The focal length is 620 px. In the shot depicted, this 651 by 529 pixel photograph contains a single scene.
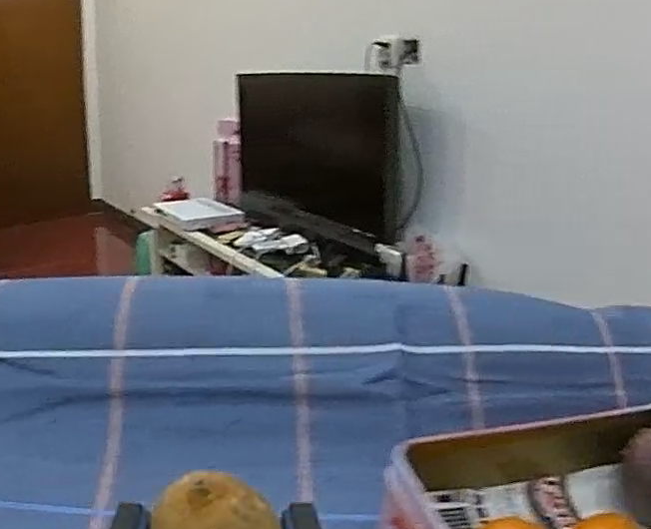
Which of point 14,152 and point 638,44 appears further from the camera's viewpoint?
point 14,152

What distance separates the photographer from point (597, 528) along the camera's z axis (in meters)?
0.199

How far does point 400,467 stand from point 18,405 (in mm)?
193

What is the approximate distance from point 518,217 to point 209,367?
1.248m

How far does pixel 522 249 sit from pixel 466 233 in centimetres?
18.2

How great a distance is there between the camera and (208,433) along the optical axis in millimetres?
275

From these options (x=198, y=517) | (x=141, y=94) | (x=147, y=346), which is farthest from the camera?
(x=141, y=94)

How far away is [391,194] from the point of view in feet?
5.232

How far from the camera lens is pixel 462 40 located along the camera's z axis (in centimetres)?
147.2

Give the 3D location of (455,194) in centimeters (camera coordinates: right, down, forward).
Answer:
(34.1, -18.8, 157.0)

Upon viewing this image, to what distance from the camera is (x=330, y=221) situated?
5.859 ft

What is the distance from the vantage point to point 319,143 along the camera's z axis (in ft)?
5.829

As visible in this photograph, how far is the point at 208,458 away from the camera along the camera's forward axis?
0.870ft

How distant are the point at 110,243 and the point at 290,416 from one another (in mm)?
3539

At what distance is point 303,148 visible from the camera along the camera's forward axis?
1.848 metres

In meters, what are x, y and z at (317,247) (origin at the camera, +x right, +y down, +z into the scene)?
(-0.024, -0.050, 1.757)

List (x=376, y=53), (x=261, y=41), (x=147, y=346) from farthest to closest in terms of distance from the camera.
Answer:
(x=261, y=41) > (x=376, y=53) > (x=147, y=346)

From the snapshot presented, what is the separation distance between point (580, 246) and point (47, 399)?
1.231 metres

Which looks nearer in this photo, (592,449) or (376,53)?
(592,449)

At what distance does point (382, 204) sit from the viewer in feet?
5.243

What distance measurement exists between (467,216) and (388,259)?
243 millimetres

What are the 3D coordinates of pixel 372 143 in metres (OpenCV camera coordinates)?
(0.130, -0.320, 1.593)

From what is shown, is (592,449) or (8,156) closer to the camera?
(592,449)
